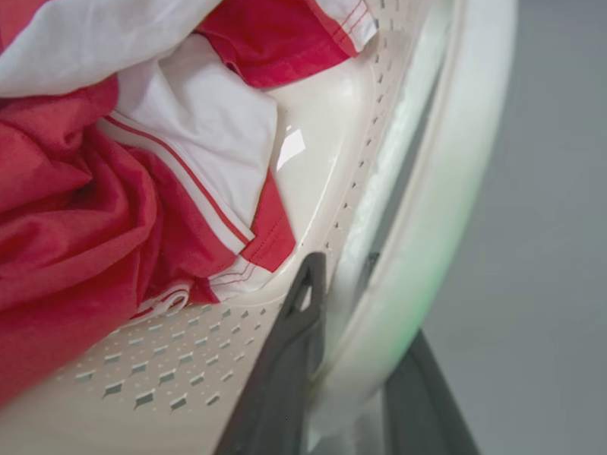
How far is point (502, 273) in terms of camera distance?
1.224ft

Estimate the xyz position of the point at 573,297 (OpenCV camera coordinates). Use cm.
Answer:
(28.1, 7.2, 36.1)

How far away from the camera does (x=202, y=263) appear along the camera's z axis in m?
0.225

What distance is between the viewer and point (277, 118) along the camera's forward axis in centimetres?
23.2

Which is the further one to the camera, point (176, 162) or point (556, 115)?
point (556, 115)

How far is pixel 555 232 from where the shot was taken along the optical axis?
14.53 inches

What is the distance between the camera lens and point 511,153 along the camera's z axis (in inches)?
15.14

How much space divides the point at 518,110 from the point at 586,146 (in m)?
0.081

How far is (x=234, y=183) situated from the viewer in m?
0.230

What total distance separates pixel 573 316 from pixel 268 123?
362 millimetres

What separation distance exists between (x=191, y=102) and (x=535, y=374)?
401mm

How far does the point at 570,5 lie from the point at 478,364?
1.312ft

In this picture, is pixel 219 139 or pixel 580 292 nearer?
pixel 219 139

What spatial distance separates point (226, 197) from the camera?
0.229 metres

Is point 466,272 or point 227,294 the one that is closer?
point 227,294

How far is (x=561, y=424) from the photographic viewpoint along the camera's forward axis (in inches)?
13.77

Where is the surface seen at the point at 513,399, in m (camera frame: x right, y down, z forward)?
(0.216, 0.177, 0.358)

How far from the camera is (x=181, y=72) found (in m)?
0.224

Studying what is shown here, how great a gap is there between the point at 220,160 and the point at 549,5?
1.334 ft

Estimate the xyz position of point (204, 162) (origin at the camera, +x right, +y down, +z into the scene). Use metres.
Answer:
(-0.058, -0.038, 0.227)

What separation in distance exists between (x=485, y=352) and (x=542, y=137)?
0.236 metres
